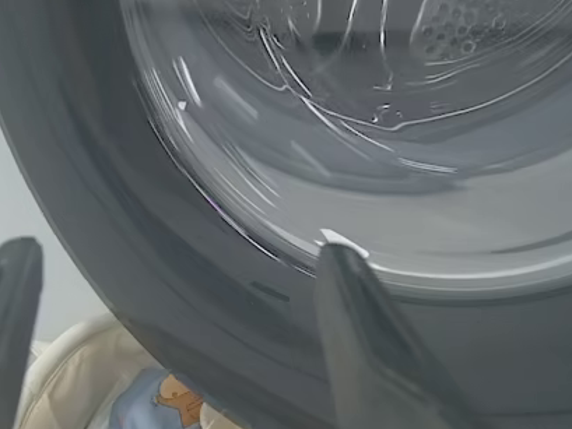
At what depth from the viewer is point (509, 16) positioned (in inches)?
15.72

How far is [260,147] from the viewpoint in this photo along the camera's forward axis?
451mm

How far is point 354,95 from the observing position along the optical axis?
0.440m

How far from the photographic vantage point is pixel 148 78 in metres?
0.422

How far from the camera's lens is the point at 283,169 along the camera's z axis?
1.497 feet

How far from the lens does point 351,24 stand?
1.375 ft

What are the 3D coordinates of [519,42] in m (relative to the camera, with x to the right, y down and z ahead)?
(0.130, -0.097, 0.406)

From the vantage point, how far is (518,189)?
44.6cm

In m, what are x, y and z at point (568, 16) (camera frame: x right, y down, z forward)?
(0.151, -0.108, 0.392)

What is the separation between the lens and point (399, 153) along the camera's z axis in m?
0.454

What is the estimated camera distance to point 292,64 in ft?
1.428

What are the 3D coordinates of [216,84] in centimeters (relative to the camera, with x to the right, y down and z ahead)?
(-4.6, -8.2, 43.5)
